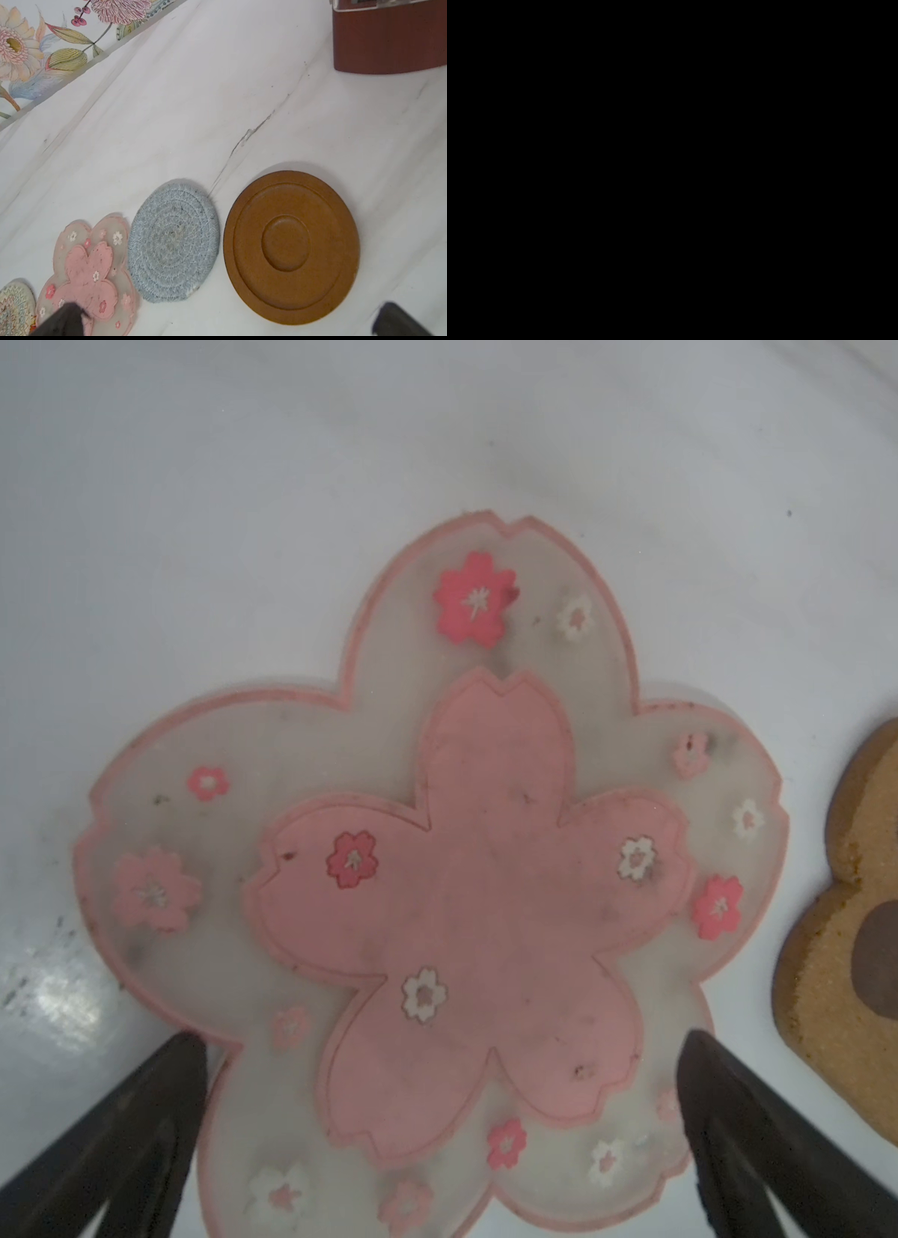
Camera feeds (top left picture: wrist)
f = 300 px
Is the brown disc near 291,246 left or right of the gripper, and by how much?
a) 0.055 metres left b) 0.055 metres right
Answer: b) 0.055 metres right
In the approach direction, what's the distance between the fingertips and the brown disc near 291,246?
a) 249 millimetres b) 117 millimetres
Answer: b) 117 millimetres
